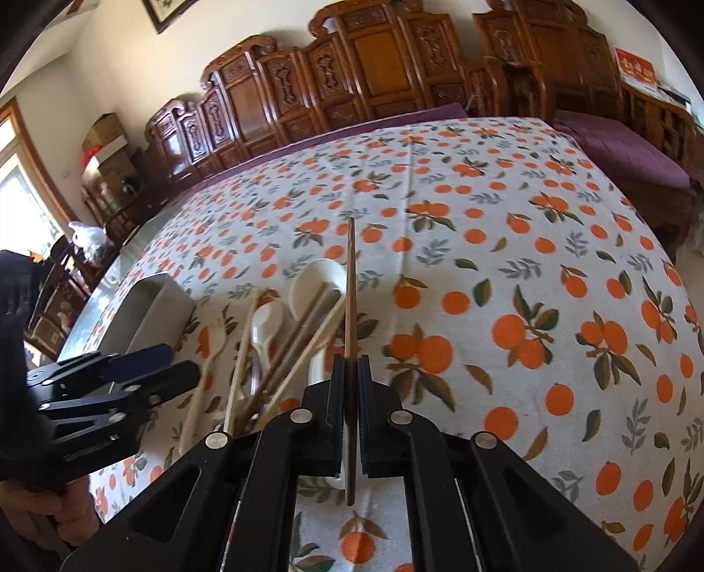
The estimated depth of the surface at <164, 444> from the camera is 0.183 m.
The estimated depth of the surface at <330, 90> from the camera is 0.968 m.
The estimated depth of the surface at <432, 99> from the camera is 0.882 m.
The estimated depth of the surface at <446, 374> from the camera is 0.160 m.
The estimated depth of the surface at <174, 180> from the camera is 1.512 m.
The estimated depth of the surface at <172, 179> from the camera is 1.512 m.
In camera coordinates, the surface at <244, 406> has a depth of 0.168 m.
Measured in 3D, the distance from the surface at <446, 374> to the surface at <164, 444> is 0.255 m.
